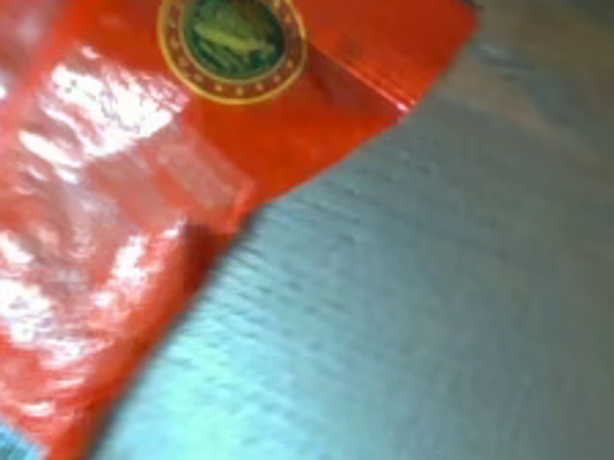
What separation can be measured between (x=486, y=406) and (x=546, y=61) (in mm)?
75

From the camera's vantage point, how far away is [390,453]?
21.1cm

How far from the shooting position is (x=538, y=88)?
7.32 inches

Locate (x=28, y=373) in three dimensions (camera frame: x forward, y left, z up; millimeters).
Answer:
(196, 64, -33)

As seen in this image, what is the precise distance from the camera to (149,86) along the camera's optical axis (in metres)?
0.17

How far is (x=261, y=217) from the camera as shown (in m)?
0.20

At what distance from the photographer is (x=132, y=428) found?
8.88 inches

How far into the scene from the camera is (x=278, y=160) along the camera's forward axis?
0.17 metres

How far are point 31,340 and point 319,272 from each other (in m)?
0.07

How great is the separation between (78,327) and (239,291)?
40mm

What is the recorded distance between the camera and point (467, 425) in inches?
8.08

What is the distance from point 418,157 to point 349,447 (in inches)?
2.78

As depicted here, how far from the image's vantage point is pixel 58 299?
18.7 centimetres

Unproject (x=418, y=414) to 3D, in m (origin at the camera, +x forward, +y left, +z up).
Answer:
(0.207, -0.024, -0.042)

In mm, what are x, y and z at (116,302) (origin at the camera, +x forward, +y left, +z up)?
(185, 41, -15)

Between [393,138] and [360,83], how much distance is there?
23mm

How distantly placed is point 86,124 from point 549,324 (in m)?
0.10

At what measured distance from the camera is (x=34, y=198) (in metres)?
0.18
